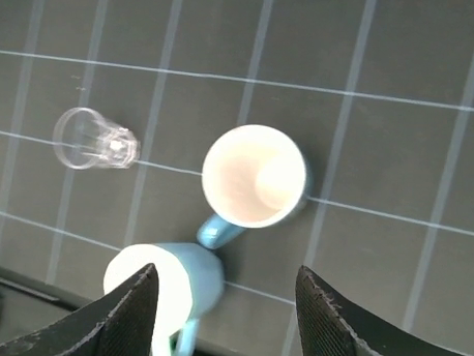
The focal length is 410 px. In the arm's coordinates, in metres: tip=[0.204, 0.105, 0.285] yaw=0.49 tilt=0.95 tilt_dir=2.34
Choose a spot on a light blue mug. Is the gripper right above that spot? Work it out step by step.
Light blue mug: at (256, 174)
Spot straight below the gripper: (328, 249)
Error right in the picture ~ -0.064 m
Error up in the picture ~ 0.073 m
Picture right, in the arm's axes = (cos(yaw), sin(yaw)) = (cos(0.49), sin(0.49)) = (0.882, 0.471)
Picture up, in the arm's axes = (-sin(yaw), cos(yaw)) = (-0.471, 0.882)
Move = error right * picture right + error up * picture up = -0.064 * (0.882, 0.471) + 0.073 * (-0.471, 0.882) = (-0.091, 0.034) m
New position = tip + move = (0.204, 0.105) + (-0.091, 0.034) = (0.113, 0.139) m
Length of the move = sqrt((-0.091)**2 + 0.034**2) = 0.097 m
Lined up (within 0.02 m)? 0.097 >= 0.02, so no
